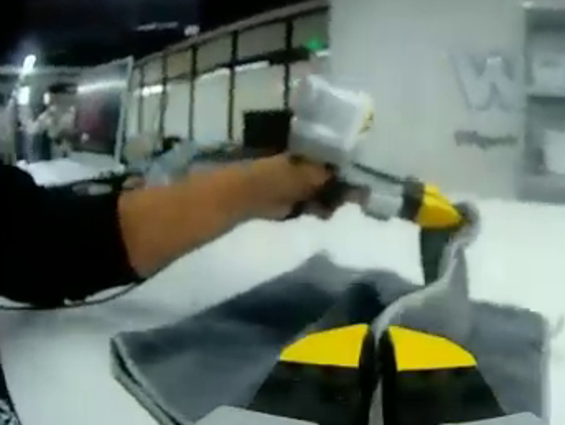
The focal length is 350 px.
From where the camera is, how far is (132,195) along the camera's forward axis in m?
0.352

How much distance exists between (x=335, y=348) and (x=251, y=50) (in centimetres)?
479.5

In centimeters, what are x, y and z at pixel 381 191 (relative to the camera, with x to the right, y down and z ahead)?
(9.2, -1.9, 31.6)

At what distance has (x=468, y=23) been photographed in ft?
7.241

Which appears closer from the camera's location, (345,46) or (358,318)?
(358,318)

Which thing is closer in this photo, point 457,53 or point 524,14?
point 524,14

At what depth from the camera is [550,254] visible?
1.591 ft

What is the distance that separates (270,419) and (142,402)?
24.3cm

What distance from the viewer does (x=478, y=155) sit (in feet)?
7.867

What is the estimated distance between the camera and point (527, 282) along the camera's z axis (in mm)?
407

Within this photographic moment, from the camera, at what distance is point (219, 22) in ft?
14.879

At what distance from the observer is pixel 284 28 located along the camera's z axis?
12.927 ft

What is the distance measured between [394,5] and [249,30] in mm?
2387

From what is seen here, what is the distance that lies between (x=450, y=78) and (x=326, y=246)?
2.442m

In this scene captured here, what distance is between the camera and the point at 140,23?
68.0 cm

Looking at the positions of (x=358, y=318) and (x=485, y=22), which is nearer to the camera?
(x=358, y=318)

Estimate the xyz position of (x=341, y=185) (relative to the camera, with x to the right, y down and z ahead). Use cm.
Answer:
(5.7, -2.6, 33.2)

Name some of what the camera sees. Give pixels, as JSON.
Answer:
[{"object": "grey towel", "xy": [313, 326]}]
